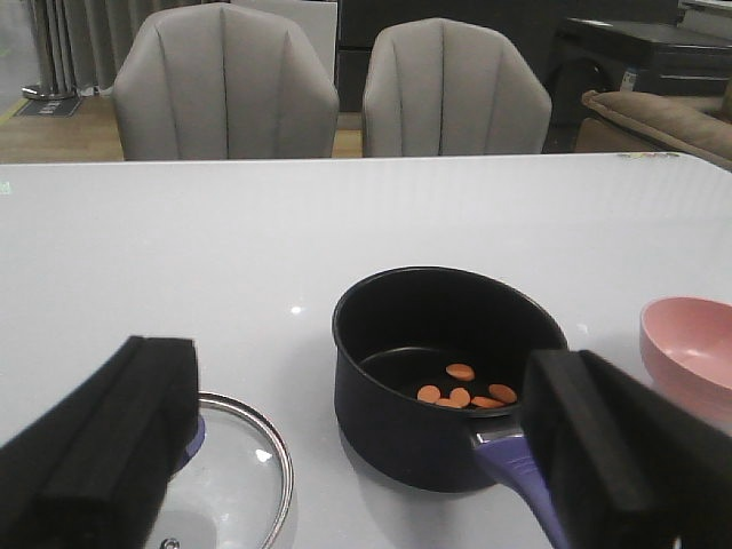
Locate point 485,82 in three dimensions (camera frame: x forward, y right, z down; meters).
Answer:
(1.405, 0.295, -0.414)

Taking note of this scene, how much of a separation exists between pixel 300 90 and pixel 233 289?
0.810m

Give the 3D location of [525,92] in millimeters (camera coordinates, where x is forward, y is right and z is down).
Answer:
(1369, 385, -381)

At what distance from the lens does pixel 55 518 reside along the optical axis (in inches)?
2.69

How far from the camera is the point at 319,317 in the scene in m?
0.558

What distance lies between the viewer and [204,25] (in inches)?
50.29

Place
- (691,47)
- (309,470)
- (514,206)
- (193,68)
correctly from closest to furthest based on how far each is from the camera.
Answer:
(309,470), (514,206), (193,68), (691,47)

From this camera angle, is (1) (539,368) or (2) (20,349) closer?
(1) (539,368)

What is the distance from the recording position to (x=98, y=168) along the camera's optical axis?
2.754 ft

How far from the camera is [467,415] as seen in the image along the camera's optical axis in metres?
0.341

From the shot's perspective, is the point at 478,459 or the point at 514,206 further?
the point at 514,206

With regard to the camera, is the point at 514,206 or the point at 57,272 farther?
the point at 514,206

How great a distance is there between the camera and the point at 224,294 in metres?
0.580

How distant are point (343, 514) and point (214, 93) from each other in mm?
1135

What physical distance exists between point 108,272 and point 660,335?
0.556m

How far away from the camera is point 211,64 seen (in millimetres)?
1297

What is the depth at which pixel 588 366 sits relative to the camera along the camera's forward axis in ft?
0.319

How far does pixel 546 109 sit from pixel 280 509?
121.8 cm

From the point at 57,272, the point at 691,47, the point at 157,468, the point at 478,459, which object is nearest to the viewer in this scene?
the point at 157,468

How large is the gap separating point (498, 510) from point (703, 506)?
0.351m

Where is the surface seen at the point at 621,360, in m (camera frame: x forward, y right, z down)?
(0.532, 0.239, 0.105)

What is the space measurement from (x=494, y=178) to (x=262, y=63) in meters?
0.669

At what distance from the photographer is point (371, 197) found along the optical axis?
2.704ft
